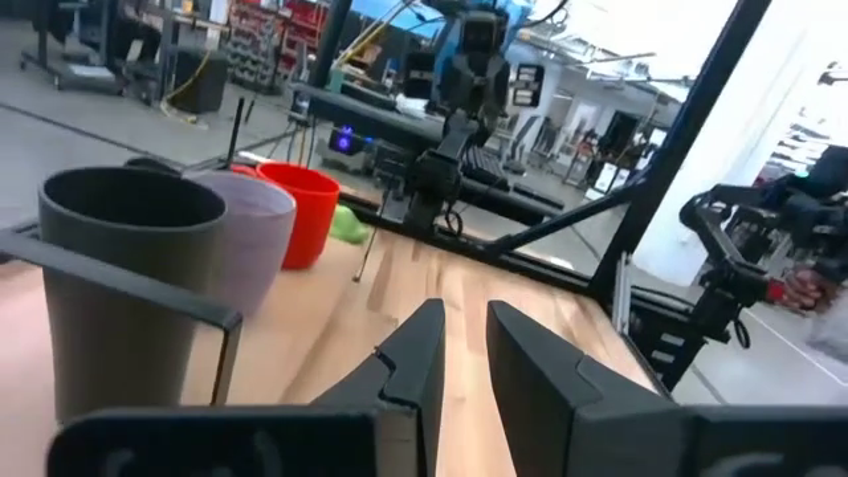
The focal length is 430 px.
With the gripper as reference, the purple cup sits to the left.
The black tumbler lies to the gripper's left.
